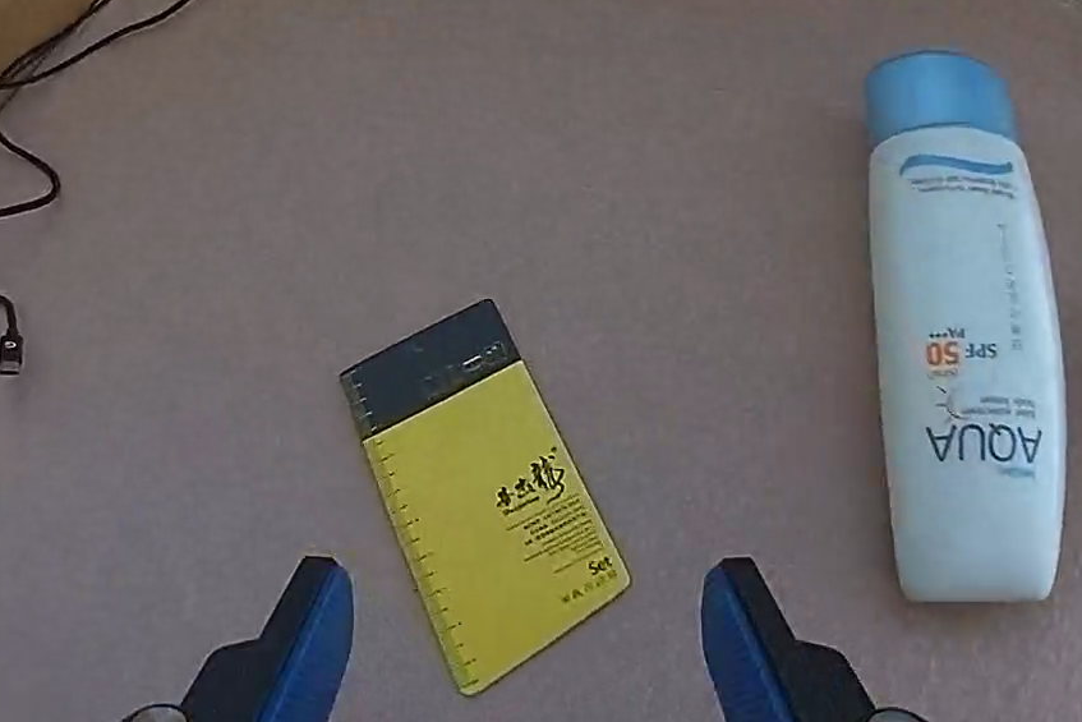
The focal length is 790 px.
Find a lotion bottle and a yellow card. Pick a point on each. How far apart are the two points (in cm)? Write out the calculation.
Lotion bottle: pixel (965, 336), depth ≈ 15.4 cm
Yellow card: pixel (486, 496), depth ≈ 19.9 cm
Offset in the image plane ≈ 11.4 cm
Depth offset = 19.9 - 15.4 = 4.5 cm
Distance = √(offset in the image plane² + depth offset²) = √(11.4² + 4.5²) = 12.3 cm
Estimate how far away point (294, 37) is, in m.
0.312
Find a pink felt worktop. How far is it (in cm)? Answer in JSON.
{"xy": [585, 23], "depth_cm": 26.3}
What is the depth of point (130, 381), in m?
0.256
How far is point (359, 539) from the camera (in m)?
0.206
